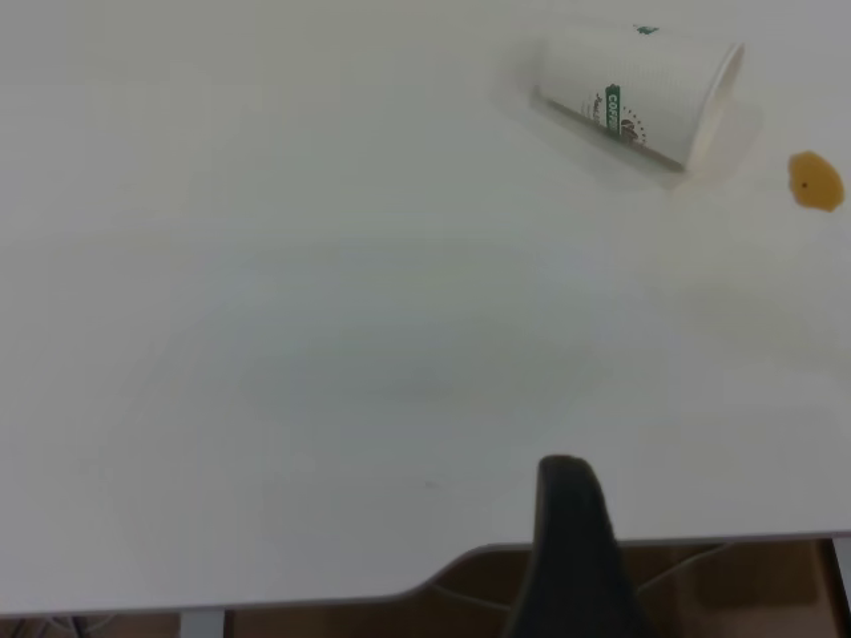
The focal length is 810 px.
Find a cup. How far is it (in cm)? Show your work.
Position in the image: (654, 85)
Endpoints: (624, 141), (649, 25)
Apparent span = √((649 − 624)² + (141 − 25)²) = 119 px
Physical span ≈ 7.6 cm
Depth = focal length × physical span ÷ apparent span = 810 × 7.6 ÷ 119 = 51.7 cm
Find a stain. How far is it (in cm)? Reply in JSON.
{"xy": [814, 180], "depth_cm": 58.1}
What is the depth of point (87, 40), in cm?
61.1
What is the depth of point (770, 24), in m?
0.643
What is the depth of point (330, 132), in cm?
58.4
